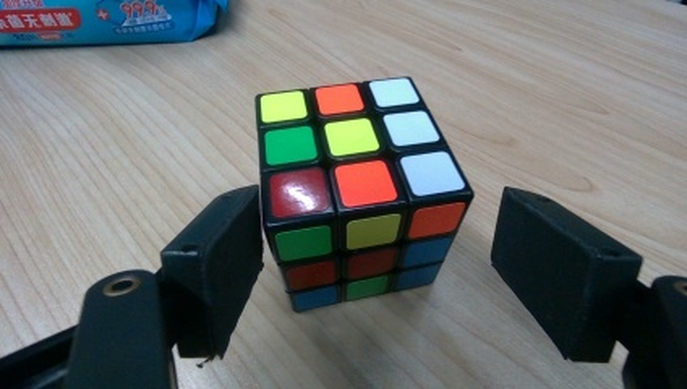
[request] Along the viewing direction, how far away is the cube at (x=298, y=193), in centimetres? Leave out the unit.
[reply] 7.7
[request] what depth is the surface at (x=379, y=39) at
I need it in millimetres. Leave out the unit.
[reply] 253
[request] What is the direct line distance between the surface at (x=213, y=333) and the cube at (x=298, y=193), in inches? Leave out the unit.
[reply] 1.3
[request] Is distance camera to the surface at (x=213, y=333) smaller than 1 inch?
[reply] No
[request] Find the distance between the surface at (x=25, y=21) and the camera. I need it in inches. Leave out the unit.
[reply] 8.8
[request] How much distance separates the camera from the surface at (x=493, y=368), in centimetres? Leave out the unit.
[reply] 11.7
